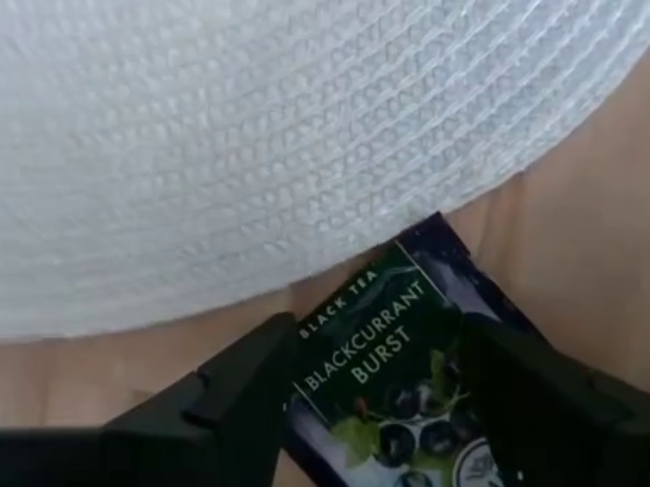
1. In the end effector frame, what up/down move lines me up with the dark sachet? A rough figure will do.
Down 0.02 m.
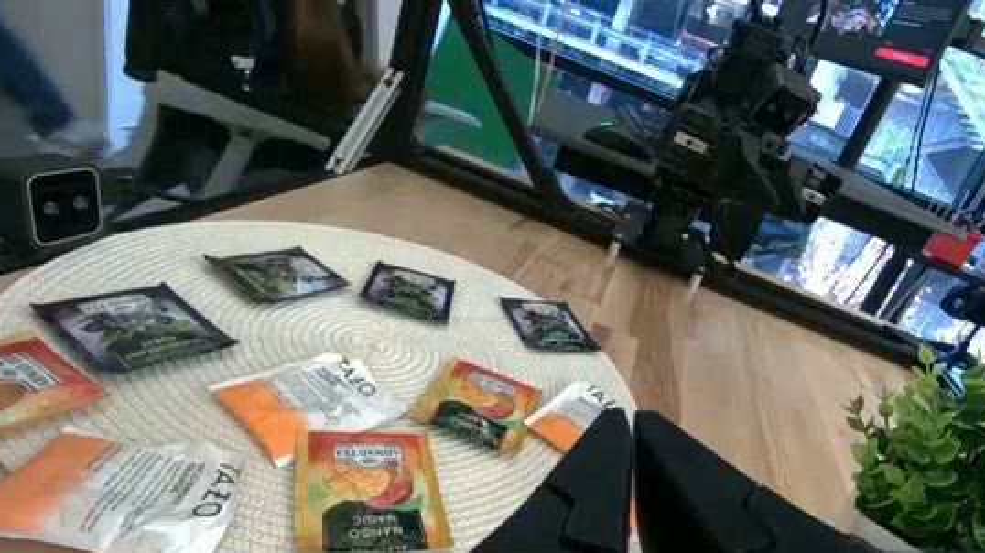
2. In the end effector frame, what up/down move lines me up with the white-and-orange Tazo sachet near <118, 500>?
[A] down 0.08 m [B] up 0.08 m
A
